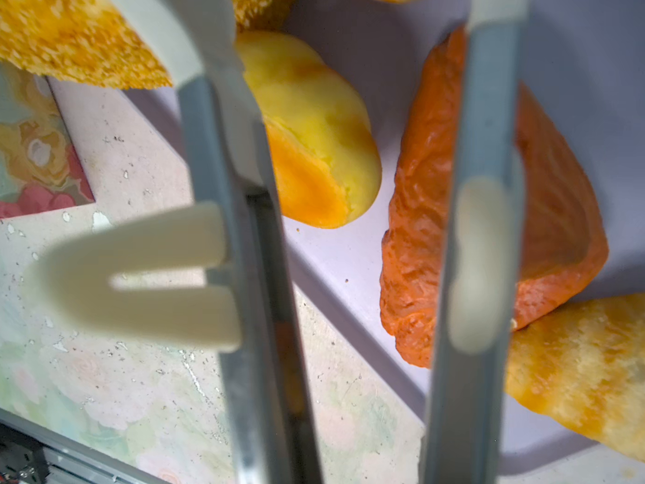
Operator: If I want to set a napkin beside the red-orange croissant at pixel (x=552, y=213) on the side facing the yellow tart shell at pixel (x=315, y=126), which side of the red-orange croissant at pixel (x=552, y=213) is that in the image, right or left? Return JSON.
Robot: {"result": "left"}
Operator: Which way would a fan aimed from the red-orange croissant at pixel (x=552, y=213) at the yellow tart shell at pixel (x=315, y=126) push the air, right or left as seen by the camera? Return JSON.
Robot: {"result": "left"}
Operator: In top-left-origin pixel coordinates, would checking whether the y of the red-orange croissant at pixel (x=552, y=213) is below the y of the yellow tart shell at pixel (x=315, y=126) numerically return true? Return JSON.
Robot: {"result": "no"}
